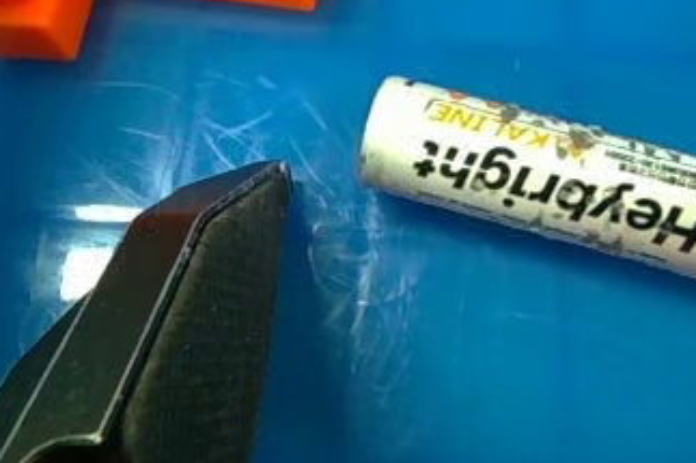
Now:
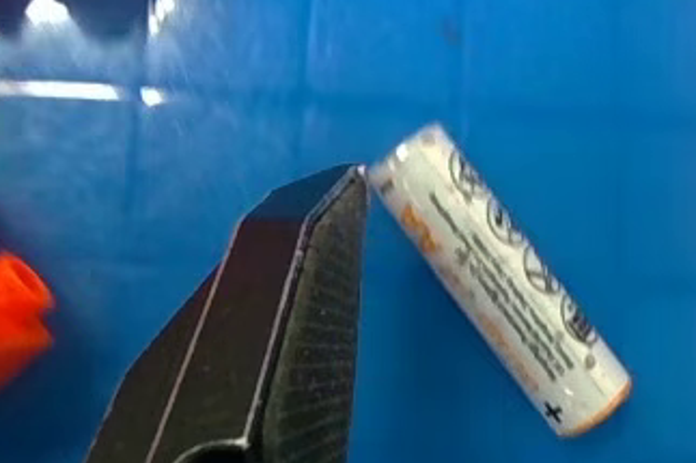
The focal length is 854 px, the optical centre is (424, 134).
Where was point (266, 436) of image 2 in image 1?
on the gripper
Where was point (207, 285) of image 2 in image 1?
on the gripper
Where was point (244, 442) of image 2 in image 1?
on the gripper
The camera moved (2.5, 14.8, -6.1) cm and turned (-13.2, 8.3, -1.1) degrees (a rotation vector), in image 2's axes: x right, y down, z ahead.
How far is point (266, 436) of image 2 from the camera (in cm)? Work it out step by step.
In image 1: it moves with the camera, so can't triangulate
Depth ≈ 6.1 cm
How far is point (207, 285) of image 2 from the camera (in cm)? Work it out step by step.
In image 1: it moves with the camera, so can't triangulate
Depth ≈ 7.4 cm
